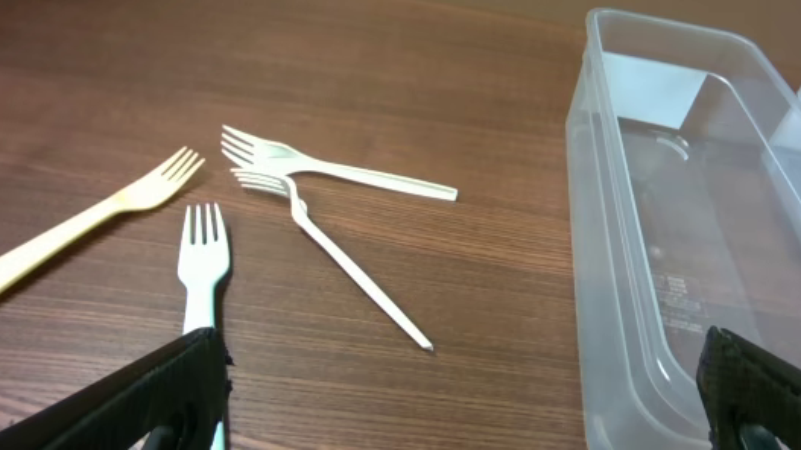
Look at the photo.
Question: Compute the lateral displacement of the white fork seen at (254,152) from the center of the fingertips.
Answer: Left: 14.8 centimetres.

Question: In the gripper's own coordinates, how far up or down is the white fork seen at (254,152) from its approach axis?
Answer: Down: 6.4 centimetres.

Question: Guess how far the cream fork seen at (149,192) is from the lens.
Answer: About 30.1 centimetres.

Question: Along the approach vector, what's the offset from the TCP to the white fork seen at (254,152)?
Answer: About 24.7 centimetres.

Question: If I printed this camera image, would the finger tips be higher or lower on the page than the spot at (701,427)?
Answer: Higher.

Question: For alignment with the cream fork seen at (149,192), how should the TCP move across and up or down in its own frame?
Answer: Left: 19.4 centimetres, then down: 6.8 centimetres.

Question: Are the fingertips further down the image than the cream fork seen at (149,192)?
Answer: Yes.

